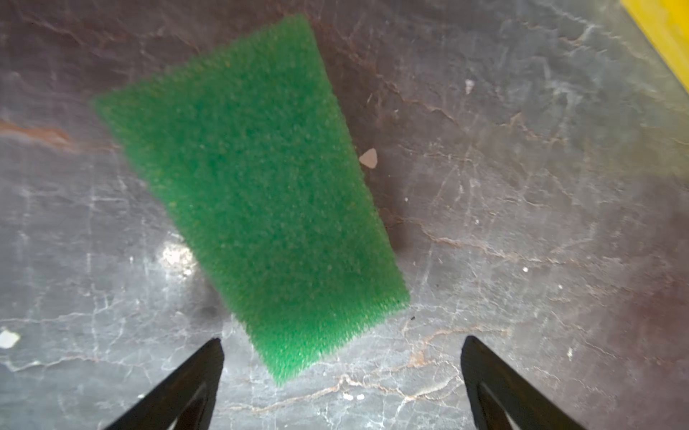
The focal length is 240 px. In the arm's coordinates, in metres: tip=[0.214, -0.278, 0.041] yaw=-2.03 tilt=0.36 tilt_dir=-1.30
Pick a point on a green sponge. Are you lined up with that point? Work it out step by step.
Green sponge: at (253, 186)
Going straight down, the gripper lands at: (337, 335)
Gap right in the picture ≈ -0.028 m
Gap up in the picture ≈ 0.061 m
Picture right, in the arm's axes = (cos(yaw), sin(yaw)) = (cos(-2.03), sin(-2.03)) = (-0.443, -0.896)
Picture up, in the arm's axes = (-sin(yaw), cos(yaw)) = (0.896, -0.443)
Move = gap right × picture right + gap up × picture up = -0.028 × (-0.443, -0.896) + 0.061 × (0.896, -0.443) = (0.067, -0.002) m
New position = tip + move = (0.214, -0.278) + (0.067, -0.002) = (0.281, -0.280) m
Distance to move = √(0.067² + (-0.002)²) = 0.067 m
Lined up (within 0.02 m)? 0.067 ≥ 0.02, so no
